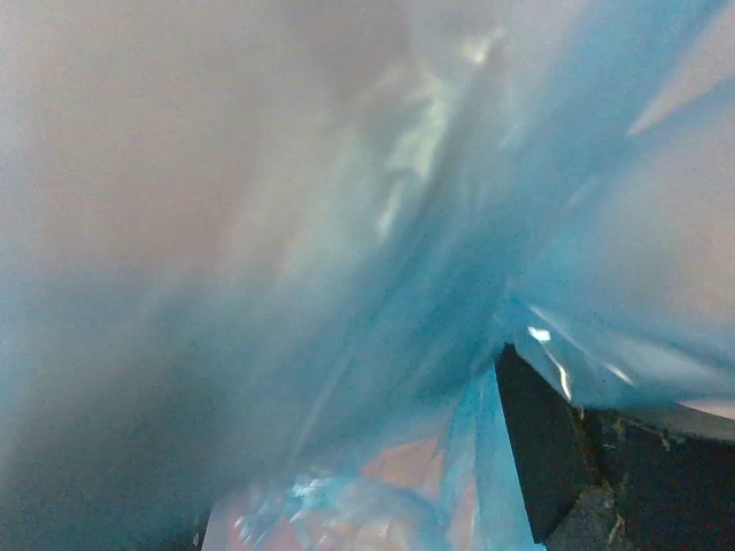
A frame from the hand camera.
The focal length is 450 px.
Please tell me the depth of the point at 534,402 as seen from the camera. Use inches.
The point at 534,402 sits about 4.4 inches away.
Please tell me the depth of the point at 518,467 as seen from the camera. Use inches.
The point at 518,467 sits about 4.9 inches away.
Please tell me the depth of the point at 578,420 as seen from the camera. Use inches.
The point at 578,420 sits about 3.5 inches away.
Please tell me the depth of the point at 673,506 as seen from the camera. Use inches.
The point at 673,506 sits about 2.5 inches away.
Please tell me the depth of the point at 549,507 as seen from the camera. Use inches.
The point at 549,507 sits about 4.1 inches away.
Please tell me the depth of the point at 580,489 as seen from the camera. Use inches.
The point at 580,489 sits about 3.5 inches away.
